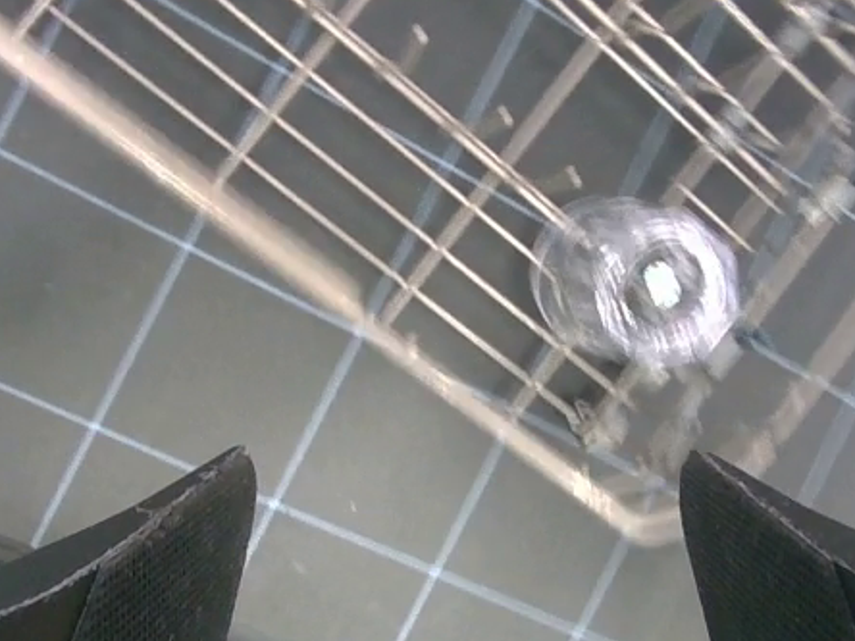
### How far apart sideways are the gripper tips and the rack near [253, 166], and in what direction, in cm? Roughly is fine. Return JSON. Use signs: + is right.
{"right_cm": -12}

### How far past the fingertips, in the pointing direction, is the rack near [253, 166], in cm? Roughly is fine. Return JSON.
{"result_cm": 27}

